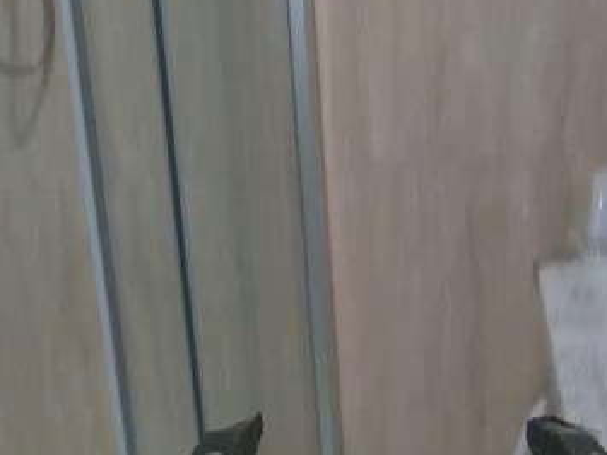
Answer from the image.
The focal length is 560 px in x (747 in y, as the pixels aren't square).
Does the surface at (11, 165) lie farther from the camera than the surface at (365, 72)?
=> yes
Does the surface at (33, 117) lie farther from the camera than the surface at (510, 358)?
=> yes
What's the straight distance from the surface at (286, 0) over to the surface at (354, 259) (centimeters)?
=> ~29.2 cm
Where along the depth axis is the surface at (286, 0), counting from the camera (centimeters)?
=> ~77.0 cm
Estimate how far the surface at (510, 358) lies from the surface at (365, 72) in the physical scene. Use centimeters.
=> ~38.5 cm
